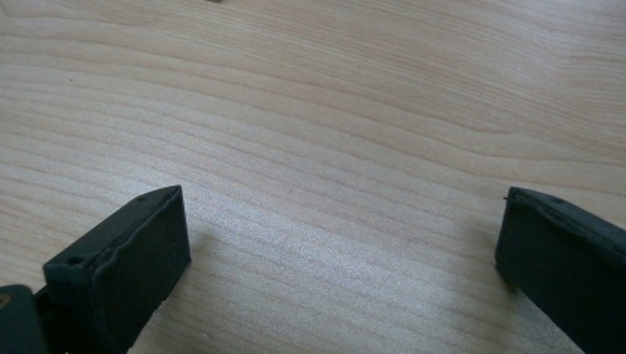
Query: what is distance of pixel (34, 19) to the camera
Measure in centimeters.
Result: about 14.4 cm
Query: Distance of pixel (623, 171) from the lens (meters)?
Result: about 0.108 m
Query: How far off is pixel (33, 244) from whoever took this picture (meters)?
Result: about 0.099 m
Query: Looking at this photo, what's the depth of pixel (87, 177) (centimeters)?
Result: about 10.9 cm
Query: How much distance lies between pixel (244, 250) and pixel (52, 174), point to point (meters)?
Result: about 0.073 m
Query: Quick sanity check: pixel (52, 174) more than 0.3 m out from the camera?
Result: nope
